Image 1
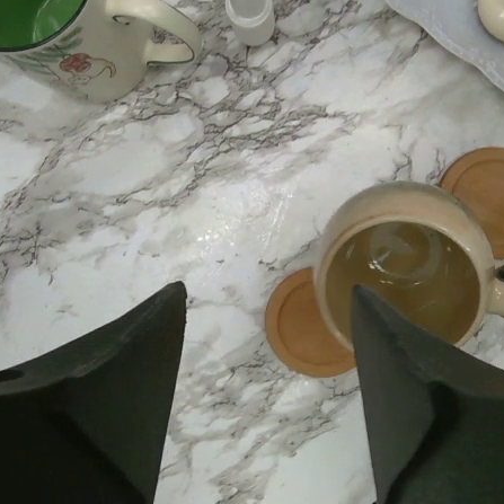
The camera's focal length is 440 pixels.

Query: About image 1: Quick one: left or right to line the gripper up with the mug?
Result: left
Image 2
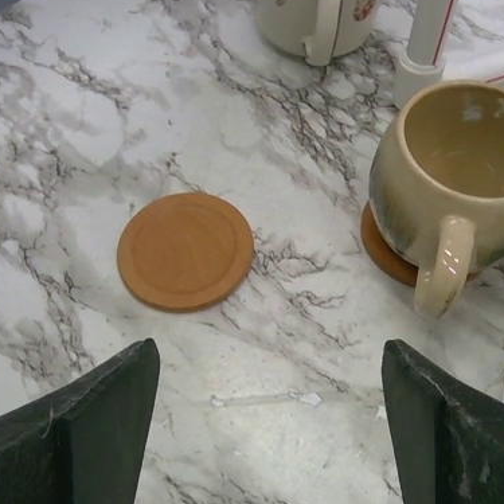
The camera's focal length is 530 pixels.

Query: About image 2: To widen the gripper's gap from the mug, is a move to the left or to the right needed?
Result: left
